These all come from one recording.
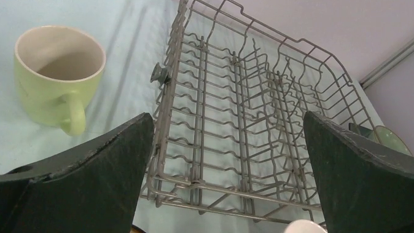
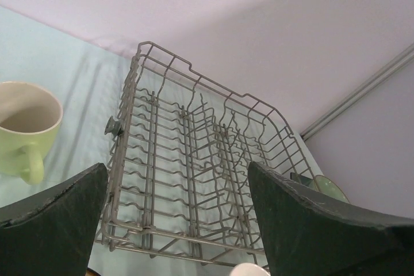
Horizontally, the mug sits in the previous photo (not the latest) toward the left.
